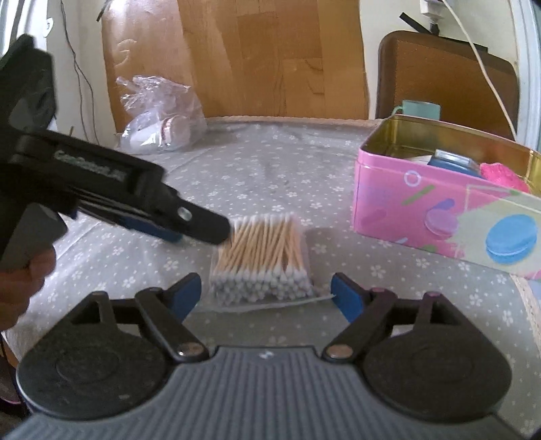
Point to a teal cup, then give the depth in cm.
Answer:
(421, 108), 37.2 cm

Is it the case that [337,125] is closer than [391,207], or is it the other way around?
[391,207]

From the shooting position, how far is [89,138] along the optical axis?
0.728 meters

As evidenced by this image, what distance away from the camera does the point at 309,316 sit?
0.463ft

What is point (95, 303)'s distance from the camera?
72 mm

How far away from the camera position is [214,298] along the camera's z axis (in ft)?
0.506

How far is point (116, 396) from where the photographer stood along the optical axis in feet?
0.116

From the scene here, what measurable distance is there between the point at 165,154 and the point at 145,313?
503mm

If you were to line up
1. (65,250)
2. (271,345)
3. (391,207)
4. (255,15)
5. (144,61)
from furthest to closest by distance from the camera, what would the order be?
1. (144,61)
2. (255,15)
3. (65,250)
4. (391,207)
5. (271,345)

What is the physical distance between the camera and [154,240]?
0.222 meters

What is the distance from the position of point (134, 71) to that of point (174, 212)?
2.352 feet

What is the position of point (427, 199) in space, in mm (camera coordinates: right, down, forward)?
(119, -13, 155)

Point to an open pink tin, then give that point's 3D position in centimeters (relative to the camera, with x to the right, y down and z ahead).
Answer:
[439,202], at (12.7, -1.0, 15.0)

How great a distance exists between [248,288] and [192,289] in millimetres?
44

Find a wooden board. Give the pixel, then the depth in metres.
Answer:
[270,57], 0.469 metres

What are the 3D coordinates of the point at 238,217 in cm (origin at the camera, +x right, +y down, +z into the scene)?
(-2.5, 0.0, 24.7)

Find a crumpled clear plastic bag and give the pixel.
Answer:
[162, 118]

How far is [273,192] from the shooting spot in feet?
0.950

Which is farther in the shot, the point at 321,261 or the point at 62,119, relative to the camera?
the point at 62,119

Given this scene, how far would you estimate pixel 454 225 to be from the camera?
14.9 cm

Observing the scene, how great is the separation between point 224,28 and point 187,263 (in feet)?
1.737

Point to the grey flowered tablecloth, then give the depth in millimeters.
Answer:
(270,176), 335 millimeters
